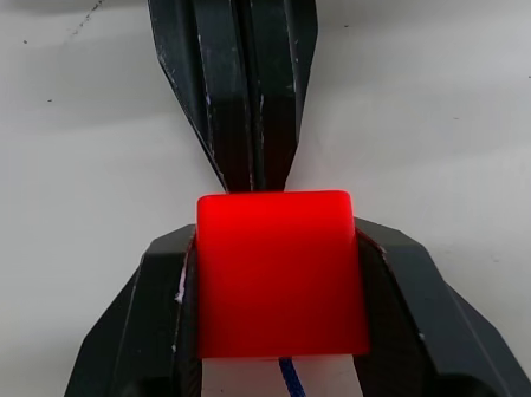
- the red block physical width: 0.028 meters.
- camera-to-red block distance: 0.080 meters.
